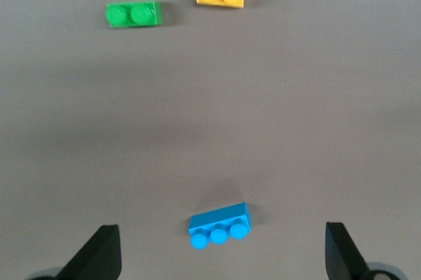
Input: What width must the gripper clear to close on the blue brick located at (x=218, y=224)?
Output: 5.6 centimeters
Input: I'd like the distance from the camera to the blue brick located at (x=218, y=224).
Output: 53.9 centimeters
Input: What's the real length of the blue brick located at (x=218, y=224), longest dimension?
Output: 9.9 centimeters
